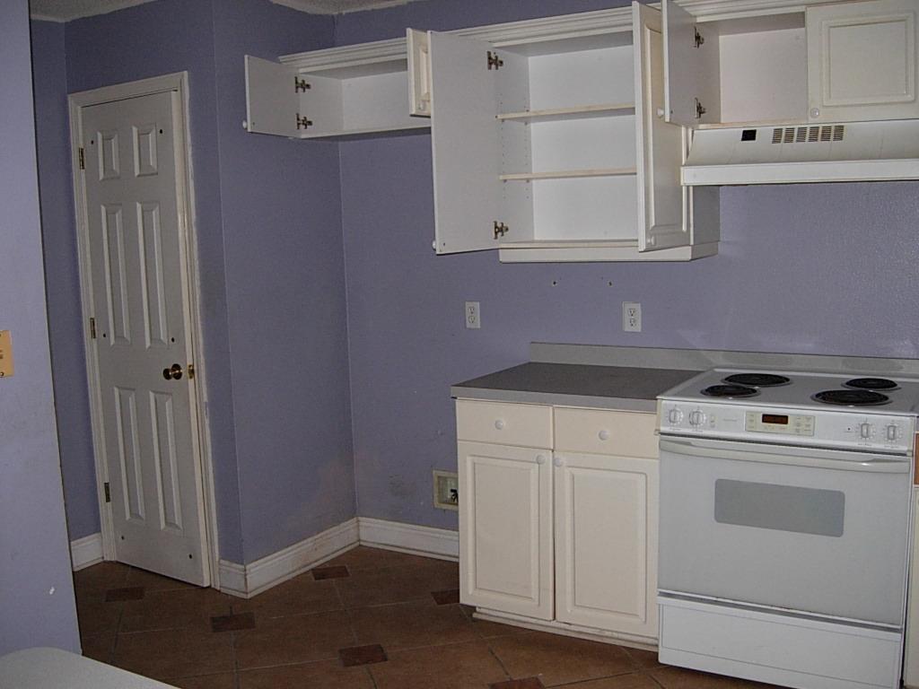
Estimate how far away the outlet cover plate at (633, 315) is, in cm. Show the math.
Endpoints: (632, 302), (632, 332)
Physical span ~ 11.8 cm
Span in the image = 332 - 302 = 30 px
Focal length ~ 950 px
Distance = focal length * physical span / span in the image = 950 * 11.8 / 30 = 373.7 cm
